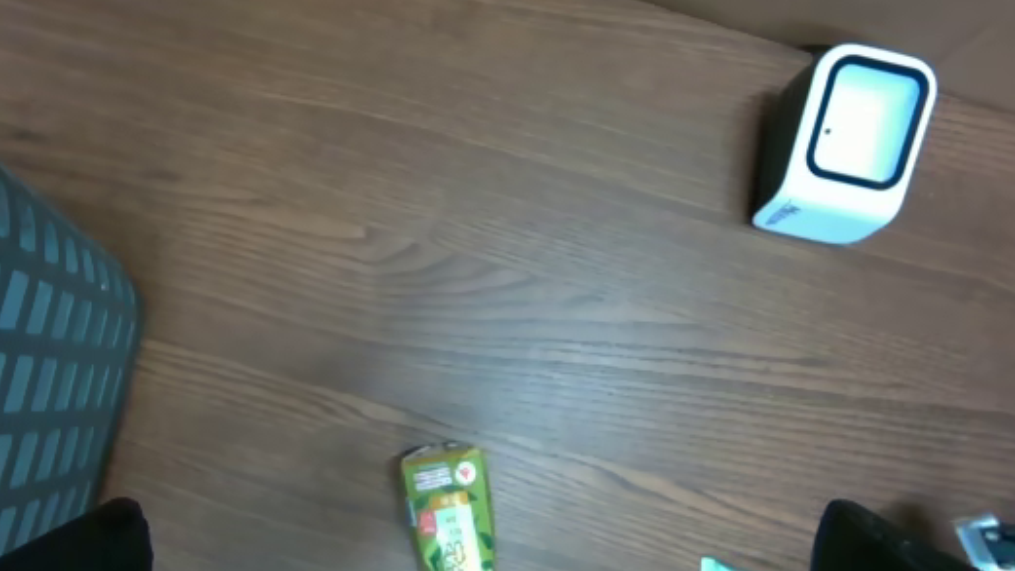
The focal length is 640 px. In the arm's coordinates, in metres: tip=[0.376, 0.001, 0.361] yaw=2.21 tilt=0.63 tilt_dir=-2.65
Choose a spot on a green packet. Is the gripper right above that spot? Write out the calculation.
Green packet: at (443, 466)
Spot straight below the gripper: (413, 444)
Error right in the picture ≈ 0.019 m
Error up in the picture ≈ -0.013 m
Picture right, in the arm's axes = (cos(yaw), sin(yaw)) = (cos(2.21), sin(2.21)) = (-0.597, 0.803)
Picture up, in the arm's axes = (-sin(yaw), cos(yaw)) = (-0.803, -0.597)
Move = error right × picture right + error up × picture up = 0.019 × (-0.597, 0.803) + (-0.013) × (-0.803, -0.597) = (-0.001, 0.023) m
New position = tip + move = (0.376, 0.001) + (-0.001, 0.023) = (0.375, 0.024) m
Length of the move = √((-0.001)² + 0.023²) = 0.023 m
Lined up (within 0.02 m)? 0.023 ≥ 0.02, so no
